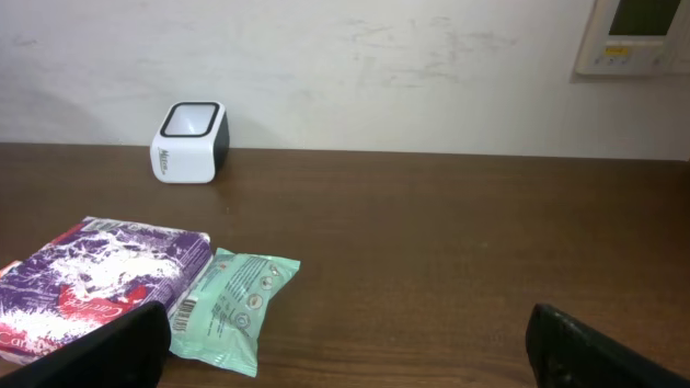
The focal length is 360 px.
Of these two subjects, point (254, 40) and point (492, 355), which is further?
point (254, 40)

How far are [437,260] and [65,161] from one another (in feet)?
2.011

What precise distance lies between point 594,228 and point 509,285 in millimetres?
172

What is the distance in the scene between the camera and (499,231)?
42.6cm

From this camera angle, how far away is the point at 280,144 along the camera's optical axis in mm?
627

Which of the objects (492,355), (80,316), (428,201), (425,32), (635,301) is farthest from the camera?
(425,32)

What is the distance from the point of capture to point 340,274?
0.360 meters

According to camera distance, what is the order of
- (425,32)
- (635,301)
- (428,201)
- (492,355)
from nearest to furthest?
1. (492,355)
2. (635,301)
3. (428,201)
4. (425,32)

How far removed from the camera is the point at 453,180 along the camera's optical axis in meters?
0.536

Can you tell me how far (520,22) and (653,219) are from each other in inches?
12.56

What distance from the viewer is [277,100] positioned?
0.588 metres

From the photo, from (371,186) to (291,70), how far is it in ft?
0.745

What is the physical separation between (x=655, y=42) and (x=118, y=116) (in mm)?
856

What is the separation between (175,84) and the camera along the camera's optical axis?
58.3 cm

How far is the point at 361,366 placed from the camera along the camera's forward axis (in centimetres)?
27.3

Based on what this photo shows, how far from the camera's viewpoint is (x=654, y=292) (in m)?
0.343

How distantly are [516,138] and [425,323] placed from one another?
0.419 metres

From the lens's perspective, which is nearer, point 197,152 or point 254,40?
point 197,152

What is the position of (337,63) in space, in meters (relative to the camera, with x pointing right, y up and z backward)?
(-0.011, 0.204, -0.552)

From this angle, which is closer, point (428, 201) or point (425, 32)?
point (428, 201)

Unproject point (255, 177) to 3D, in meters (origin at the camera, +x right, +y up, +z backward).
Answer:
(-0.136, 0.026, -0.542)

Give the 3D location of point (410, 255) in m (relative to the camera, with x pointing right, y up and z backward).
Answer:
(0.071, -0.067, -0.386)

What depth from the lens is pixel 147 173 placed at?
1.806ft
